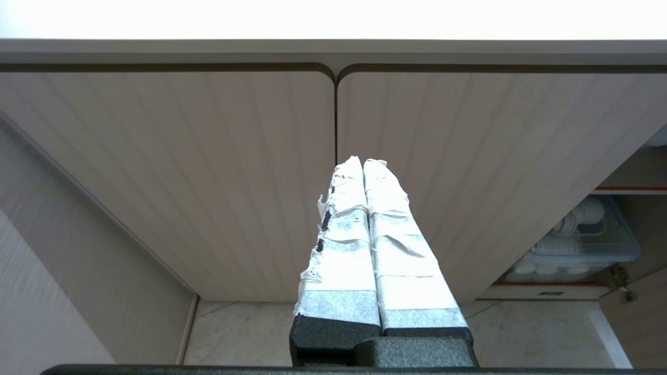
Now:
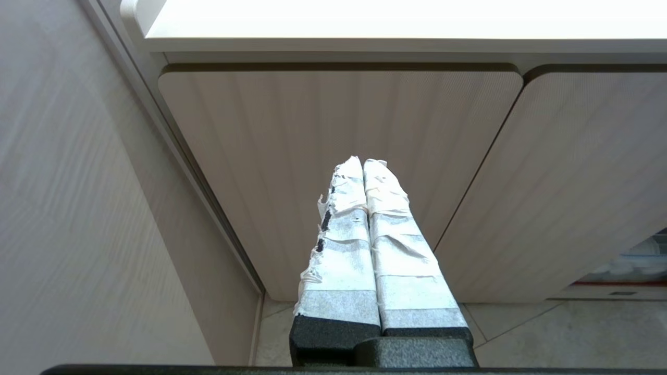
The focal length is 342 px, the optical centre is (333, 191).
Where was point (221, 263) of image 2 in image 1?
[126, 262]
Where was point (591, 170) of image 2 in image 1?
[450, 170]
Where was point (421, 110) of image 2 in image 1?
[249, 110]
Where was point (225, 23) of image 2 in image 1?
[26, 24]
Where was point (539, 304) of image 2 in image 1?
[474, 304]
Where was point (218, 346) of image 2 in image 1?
[121, 345]
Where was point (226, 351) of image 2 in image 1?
[136, 350]
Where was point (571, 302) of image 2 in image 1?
[506, 302]
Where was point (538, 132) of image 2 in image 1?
[376, 132]
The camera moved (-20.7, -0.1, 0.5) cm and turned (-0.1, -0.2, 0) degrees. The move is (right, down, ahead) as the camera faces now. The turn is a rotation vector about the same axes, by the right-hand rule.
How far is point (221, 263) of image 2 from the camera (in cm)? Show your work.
Same point in image 1: (126, 262)
Lens distortion: small
Corrected for the turn = (126, 262) rotated by (0.1, 0.2, 0) degrees = (128, 261)
Disparity in x = 128 - 221 = -93 px
Pixels from centre = 128 - 333 = -205 px
Depth = (focal length · move right - pixels from centre · move ahead) / disparity = (342 · (-20.7) - (-205) · 0.5) / (-93) = (-7079.4 - (-102.5)) / (-93) = -6976.9 / (-93) = 75.0 cm
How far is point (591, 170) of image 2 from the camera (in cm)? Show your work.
Same point in image 1: (450, 170)
Lens distortion: small
Corrected for the turn = (450, 170) rotated by (0.1, 0.2, 0) degrees = (451, 169)
Disparity in x = 451 - 591 = -140 px
Pixels from centre = 451 - 333 = 118 px
Depth = (focal length · move right - pixels from centre · move ahead) / disparity = (342 · (-20.7) - 118 · 0.5) / (-140) = (-7079.4 - 59) / (-140) = -7138.4 / (-140) = 51.0 cm
